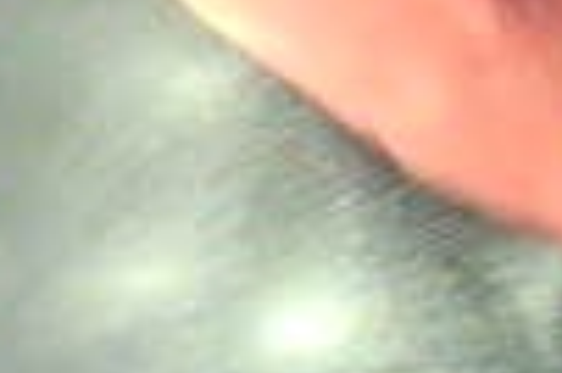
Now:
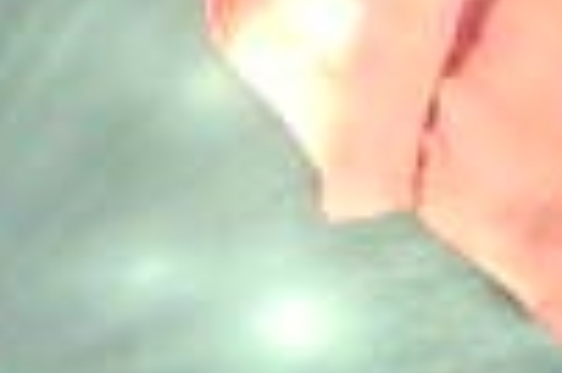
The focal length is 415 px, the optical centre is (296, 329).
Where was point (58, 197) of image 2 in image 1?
out of view
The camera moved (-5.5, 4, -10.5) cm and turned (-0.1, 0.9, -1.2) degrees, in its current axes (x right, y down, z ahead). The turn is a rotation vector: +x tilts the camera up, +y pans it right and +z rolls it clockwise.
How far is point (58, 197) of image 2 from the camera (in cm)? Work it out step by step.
Same point in image 1: out of view, so can't triangulate
Estimated depth: about 34.2 cm
